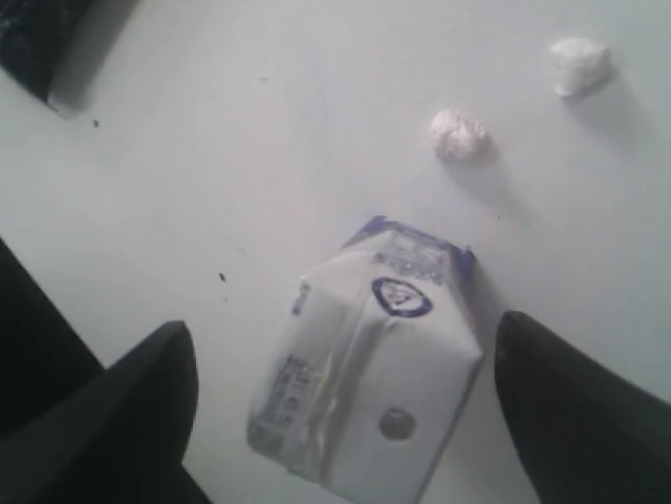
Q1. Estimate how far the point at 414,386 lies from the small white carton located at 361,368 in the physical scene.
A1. roughly 11 mm

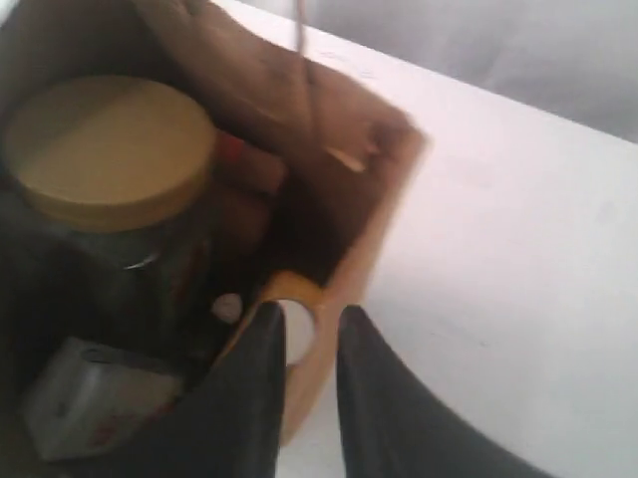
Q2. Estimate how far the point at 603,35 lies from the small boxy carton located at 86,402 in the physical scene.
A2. roughly 571 mm

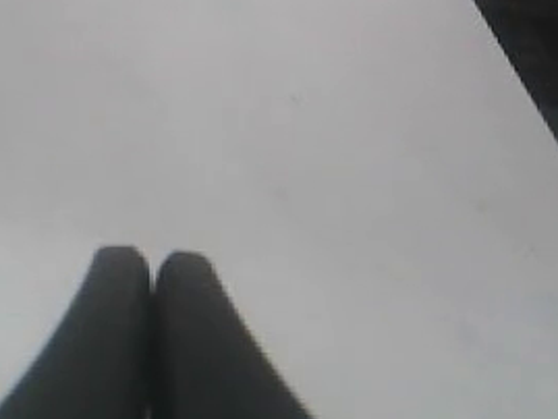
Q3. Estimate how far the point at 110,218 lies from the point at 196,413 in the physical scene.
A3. roughly 285 mm

